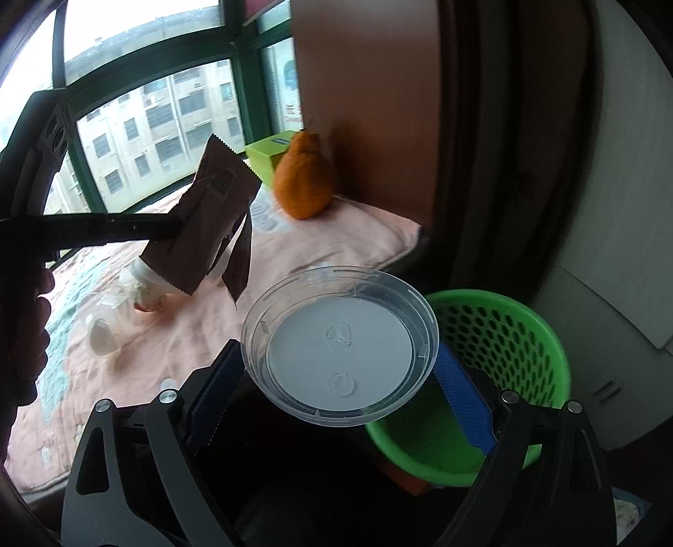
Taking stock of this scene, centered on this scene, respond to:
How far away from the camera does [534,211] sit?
0.461 metres

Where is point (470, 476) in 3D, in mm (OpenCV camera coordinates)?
(120, 186, 158)

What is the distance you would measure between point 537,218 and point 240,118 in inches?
38.41

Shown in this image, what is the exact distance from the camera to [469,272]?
2.214 ft

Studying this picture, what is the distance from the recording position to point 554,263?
0.409m

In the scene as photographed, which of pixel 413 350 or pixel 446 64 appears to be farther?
pixel 446 64

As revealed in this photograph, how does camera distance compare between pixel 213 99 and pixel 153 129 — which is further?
pixel 213 99

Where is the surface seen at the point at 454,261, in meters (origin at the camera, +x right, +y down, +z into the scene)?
(0.216, -0.020, 0.451)

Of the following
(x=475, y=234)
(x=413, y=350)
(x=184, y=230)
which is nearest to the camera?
(x=413, y=350)

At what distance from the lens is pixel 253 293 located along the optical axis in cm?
31.4

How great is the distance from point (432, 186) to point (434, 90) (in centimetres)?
12.9

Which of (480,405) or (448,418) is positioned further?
(448,418)

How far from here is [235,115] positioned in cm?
75.0

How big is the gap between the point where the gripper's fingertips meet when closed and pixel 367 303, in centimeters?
3.0

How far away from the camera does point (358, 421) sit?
0.101m

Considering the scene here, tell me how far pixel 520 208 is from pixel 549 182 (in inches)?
3.97

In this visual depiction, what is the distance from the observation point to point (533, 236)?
50.9 centimetres

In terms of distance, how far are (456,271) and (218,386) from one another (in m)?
0.511

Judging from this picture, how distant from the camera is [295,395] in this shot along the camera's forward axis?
0.113 m

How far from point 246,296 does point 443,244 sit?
0.979 feet

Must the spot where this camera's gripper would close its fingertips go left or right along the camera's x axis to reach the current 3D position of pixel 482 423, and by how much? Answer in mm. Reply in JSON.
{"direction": "right", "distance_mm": 46}

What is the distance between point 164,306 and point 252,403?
0.597ft

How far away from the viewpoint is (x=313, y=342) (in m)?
0.134

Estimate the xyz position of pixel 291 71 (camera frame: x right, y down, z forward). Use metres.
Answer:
(-0.200, -0.842, 0.834)

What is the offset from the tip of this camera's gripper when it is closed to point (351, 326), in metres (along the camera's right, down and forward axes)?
(0.006, -0.007, 0.010)

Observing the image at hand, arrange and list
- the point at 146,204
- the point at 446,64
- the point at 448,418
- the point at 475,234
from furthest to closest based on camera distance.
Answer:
the point at 146,204, the point at 475,234, the point at 448,418, the point at 446,64

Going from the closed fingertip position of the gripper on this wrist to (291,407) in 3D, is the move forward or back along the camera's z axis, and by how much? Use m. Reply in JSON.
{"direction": "back", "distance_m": 0.023}
